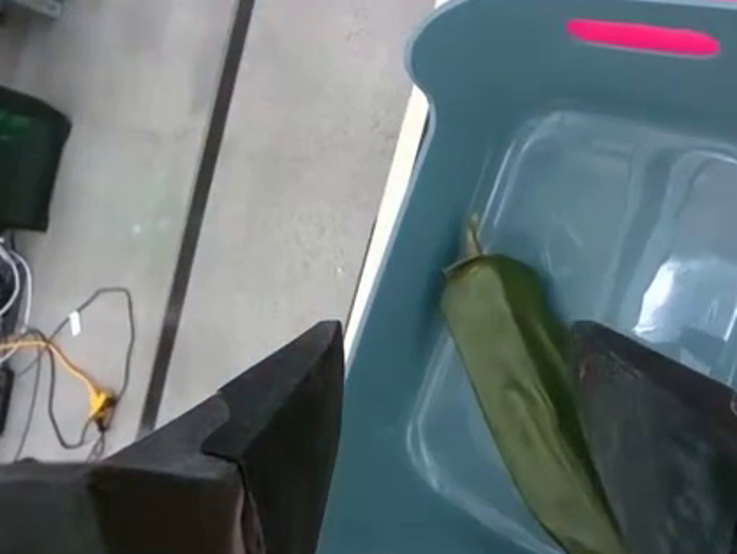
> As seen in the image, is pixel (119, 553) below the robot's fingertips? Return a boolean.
True.
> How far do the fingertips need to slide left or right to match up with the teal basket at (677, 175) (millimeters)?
93 millimeters to the right, more or less.
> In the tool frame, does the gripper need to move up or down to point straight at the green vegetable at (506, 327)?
It's down.
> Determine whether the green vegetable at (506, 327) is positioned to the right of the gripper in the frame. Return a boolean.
true
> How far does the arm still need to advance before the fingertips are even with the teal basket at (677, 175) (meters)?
0.117 meters more.
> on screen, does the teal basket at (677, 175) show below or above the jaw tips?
The teal basket at (677, 175) appears above the jaw tips in the photo.
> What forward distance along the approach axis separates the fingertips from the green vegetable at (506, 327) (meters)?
Around 0.095 meters to go.
